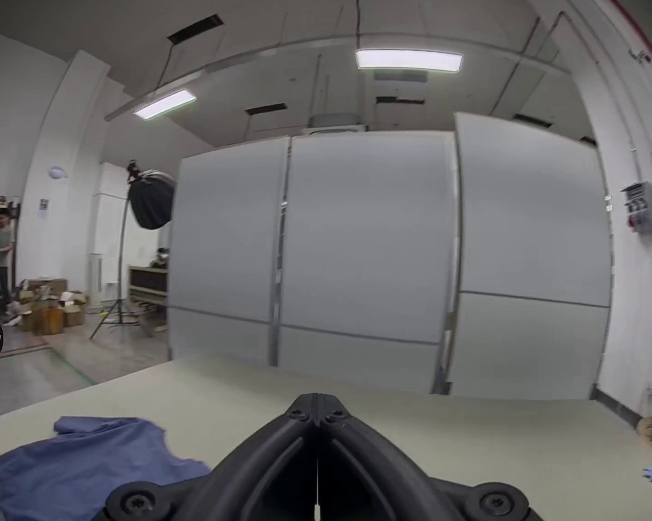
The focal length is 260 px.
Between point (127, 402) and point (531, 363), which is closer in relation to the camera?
point (127, 402)

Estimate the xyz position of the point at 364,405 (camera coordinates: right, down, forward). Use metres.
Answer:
(0.139, 0.507, 0.812)

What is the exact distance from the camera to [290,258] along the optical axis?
5.044 feet

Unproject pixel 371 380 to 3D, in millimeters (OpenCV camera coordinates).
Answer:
(263, 681, 1364)

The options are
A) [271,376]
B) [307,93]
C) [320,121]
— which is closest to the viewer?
[271,376]

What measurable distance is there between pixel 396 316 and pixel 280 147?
1.268 m

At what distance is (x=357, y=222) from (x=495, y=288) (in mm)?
850

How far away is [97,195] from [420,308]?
20.456 feet

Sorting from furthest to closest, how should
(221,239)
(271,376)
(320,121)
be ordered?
(320,121), (221,239), (271,376)

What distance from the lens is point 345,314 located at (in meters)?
1.433

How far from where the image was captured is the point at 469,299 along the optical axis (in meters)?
1.251

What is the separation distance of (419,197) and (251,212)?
102.2 centimetres

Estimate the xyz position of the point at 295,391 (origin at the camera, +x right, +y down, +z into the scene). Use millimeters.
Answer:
(-115, 489, 884)

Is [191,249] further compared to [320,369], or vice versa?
[191,249]

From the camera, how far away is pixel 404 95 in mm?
5613

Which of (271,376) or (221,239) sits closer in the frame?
(271,376)

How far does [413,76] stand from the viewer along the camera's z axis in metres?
4.862

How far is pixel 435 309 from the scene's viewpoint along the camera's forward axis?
4.313 ft

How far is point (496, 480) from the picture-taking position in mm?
379

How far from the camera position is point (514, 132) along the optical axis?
4.080ft

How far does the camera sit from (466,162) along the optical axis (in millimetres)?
1308

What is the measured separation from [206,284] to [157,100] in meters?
3.547

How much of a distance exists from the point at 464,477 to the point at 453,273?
1056mm
